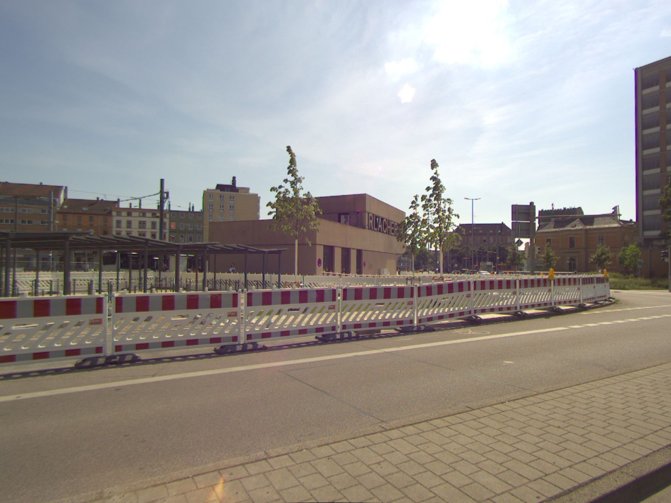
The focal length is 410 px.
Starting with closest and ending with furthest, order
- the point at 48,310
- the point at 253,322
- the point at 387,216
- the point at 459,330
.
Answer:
the point at 48,310
the point at 459,330
the point at 253,322
the point at 387,216

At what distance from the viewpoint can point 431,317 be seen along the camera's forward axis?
34.0ft

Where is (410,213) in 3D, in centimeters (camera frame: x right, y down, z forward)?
(423, -208, 2331)

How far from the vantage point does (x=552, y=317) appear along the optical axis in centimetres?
1172

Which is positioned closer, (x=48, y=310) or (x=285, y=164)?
(x=48, y=310)

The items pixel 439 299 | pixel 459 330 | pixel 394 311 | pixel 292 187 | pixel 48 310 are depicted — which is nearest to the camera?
pixel 48 310

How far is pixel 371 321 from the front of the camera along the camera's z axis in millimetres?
9373

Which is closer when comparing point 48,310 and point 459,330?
point 48,310

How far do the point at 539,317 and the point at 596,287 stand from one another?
7784mm

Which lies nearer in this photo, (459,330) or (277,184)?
(459,330)

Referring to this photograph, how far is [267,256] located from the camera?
28427 millimetres

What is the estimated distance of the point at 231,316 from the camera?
1151cm

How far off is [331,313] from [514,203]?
74.8 feet

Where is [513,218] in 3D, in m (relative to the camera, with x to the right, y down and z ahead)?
(13.01, -2.35, 30.27)

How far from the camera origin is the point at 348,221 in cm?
3591

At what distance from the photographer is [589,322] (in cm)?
1061

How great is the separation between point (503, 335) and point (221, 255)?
24680mm

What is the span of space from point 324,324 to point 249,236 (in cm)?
2140

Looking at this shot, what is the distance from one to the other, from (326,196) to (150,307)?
3056 centimetres

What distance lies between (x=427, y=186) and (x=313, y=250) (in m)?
11.1

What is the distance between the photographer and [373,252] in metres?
37.6

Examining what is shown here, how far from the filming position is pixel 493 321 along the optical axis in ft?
35.8

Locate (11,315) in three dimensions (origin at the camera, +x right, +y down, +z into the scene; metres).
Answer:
(-4.75, 0.91, 6.01)
